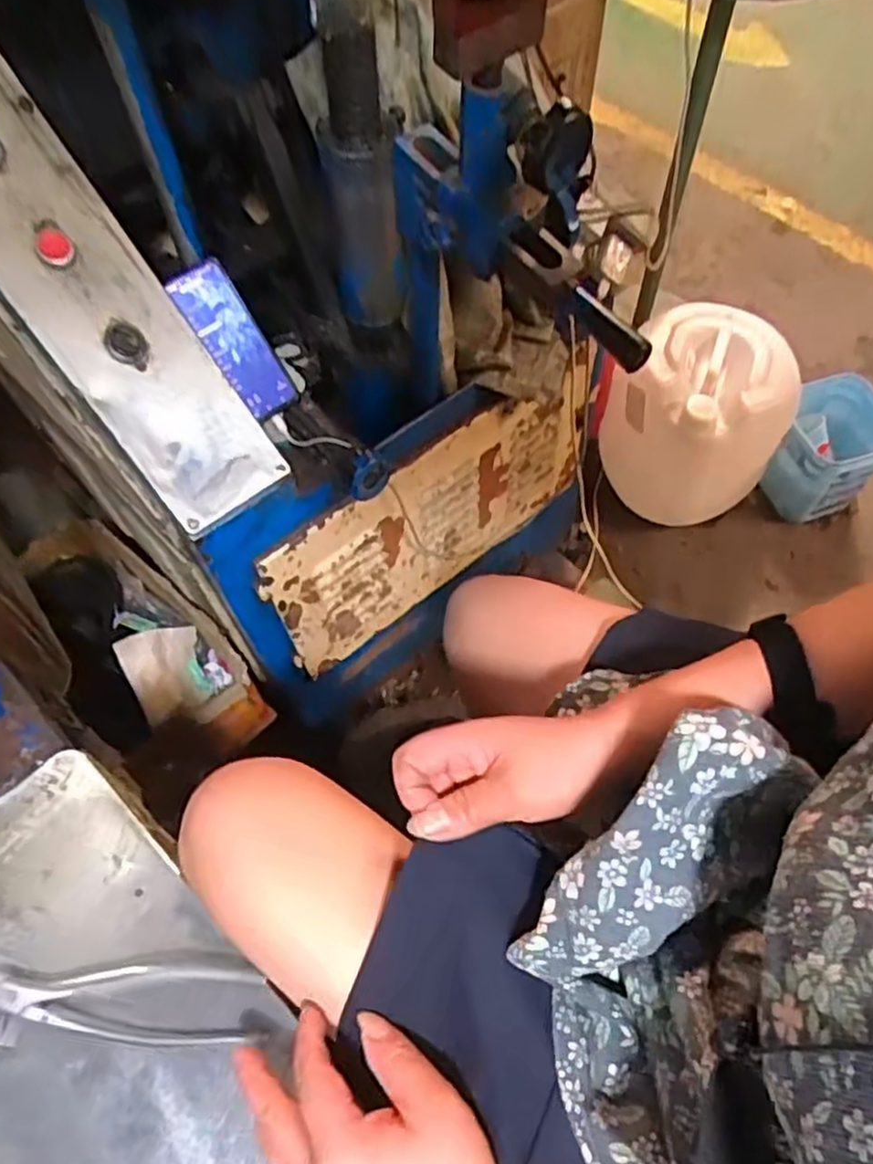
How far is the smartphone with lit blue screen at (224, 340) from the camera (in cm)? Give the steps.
Edge pixels: (187, 271), (282, 410)
Actual size ≈ 18.0 cm
Apparent size = √((282 - 187)² + (410 - 271)²) = 168 px
Focal length ≈ 730 px
Distance from the camera = focal length · actual size / apparent size = 730 · 18.0 / 168 = 78.2 cm
